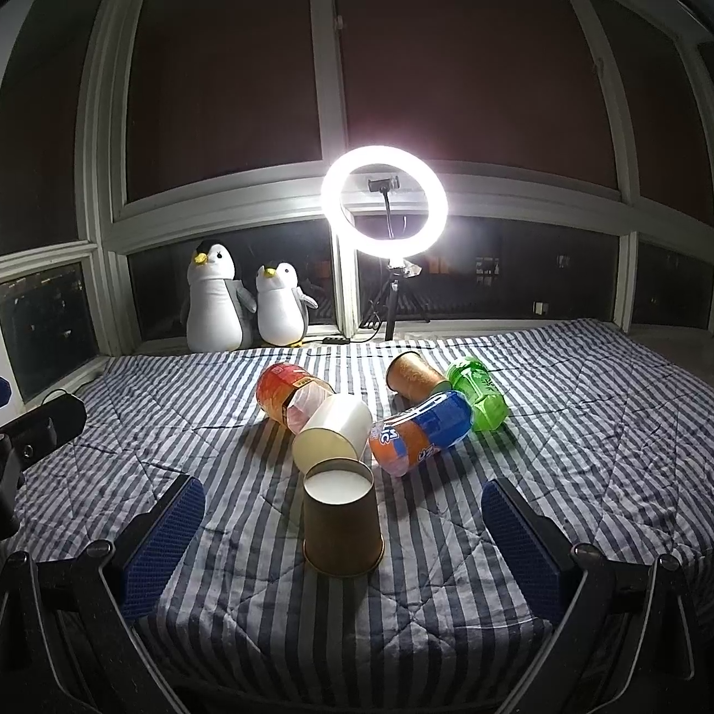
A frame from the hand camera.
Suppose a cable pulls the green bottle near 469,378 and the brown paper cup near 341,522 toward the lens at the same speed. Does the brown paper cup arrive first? Yes.
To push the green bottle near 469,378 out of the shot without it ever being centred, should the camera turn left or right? Left.
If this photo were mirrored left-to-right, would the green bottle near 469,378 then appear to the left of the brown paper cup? Yes.
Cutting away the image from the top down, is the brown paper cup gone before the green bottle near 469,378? No.
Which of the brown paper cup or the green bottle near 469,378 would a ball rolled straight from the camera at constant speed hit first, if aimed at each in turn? The brown paper cup.
